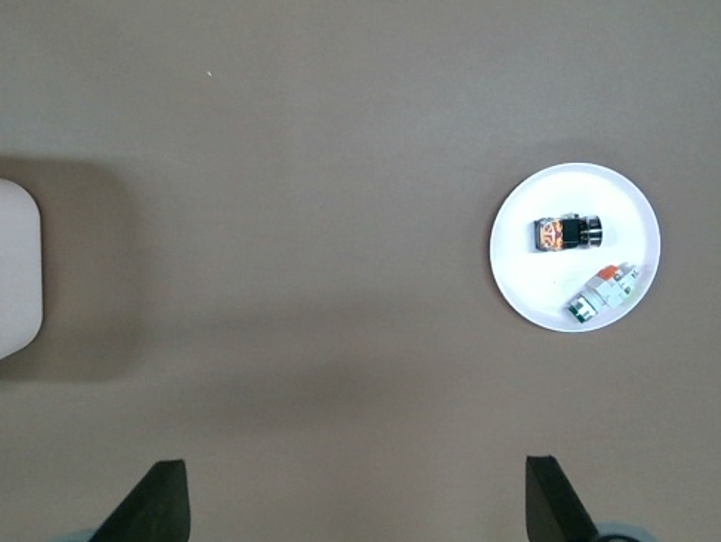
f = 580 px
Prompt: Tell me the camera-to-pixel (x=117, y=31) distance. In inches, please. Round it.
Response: 25 inches

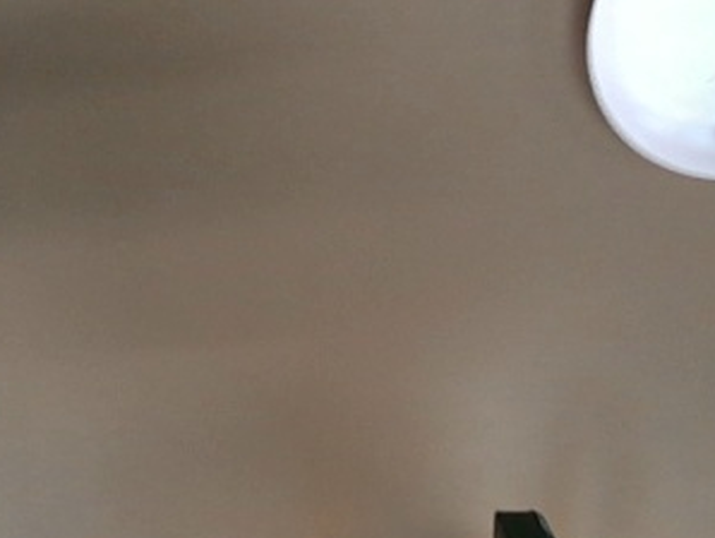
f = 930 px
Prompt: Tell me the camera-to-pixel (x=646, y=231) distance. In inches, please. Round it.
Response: 23 inches

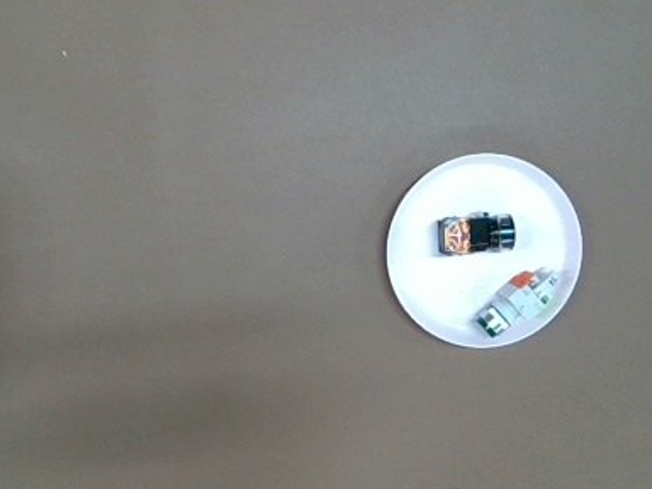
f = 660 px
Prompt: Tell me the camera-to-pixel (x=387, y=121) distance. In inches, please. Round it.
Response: 25 inches

